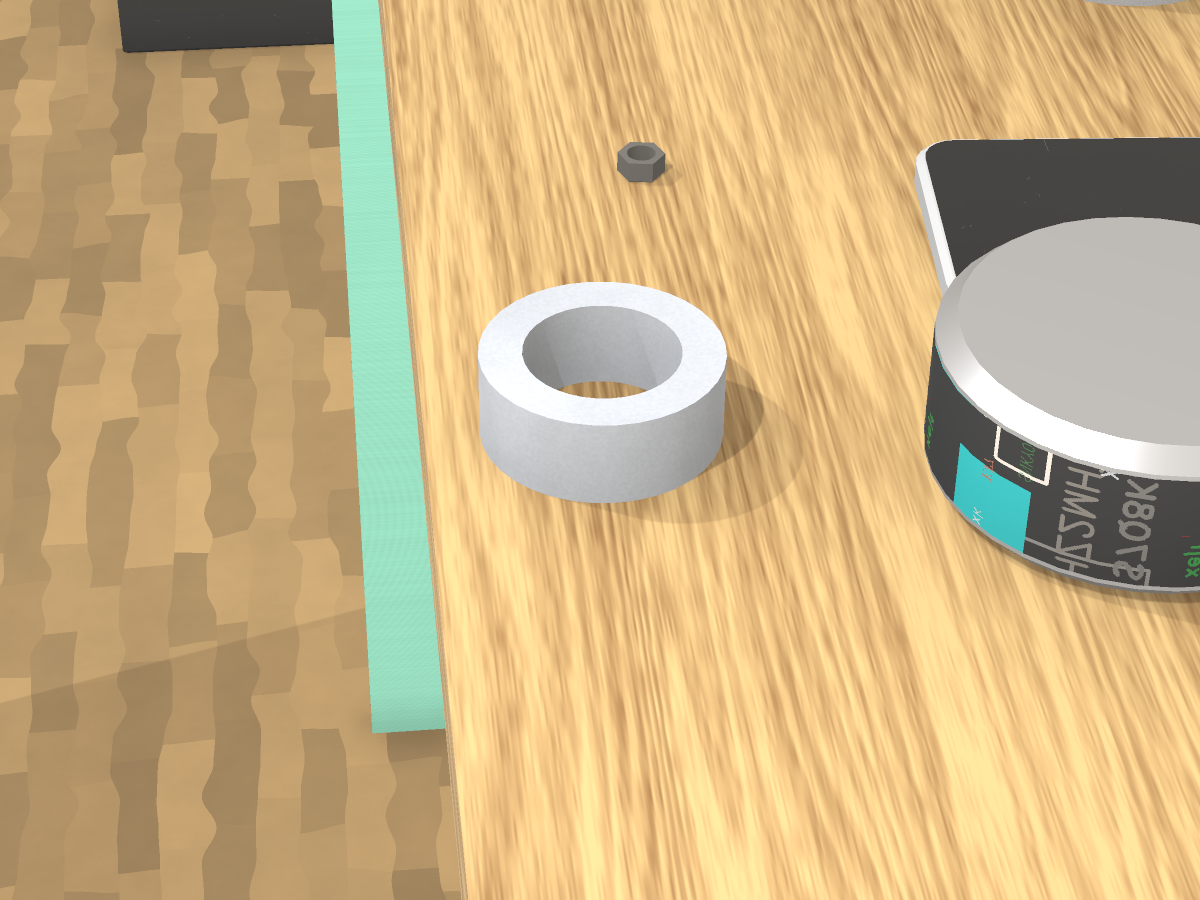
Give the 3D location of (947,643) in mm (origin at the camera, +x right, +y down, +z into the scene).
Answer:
(64, 36, 499)

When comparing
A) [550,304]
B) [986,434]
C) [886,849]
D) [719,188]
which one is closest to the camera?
[886,849]

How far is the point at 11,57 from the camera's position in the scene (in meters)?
2.57

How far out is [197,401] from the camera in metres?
2.14

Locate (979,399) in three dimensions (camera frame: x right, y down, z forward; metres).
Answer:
(0.071, -0.009, 0.506)

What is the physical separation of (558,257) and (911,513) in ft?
0.37

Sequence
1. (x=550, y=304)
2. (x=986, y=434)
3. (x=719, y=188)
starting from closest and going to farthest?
(x=986, y=434), (x=550, y=304), (x=719, y=188)

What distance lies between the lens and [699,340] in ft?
1.78

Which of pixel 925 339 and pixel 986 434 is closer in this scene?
pixel 986 434

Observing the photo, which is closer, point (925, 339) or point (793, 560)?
point (793, 560)

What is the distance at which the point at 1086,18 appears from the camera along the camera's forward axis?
691 millimetres

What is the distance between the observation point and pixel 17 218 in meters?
2.35

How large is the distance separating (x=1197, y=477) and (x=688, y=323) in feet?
0.36

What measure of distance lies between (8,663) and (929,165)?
137.9 centimetres

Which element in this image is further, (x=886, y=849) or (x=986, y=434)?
(x=986, y=434)

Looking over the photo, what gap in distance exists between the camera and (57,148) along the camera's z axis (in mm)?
2438

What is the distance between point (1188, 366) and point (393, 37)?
25.1 cm

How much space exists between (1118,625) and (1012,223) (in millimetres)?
126

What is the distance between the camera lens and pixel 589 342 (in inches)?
21.94

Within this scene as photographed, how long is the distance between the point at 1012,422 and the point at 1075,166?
0.14 meters

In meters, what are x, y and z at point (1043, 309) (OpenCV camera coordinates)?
(0.086, -0.027, 0.524)

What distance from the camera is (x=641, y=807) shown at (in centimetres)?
46.5

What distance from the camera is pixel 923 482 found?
0.54 metres
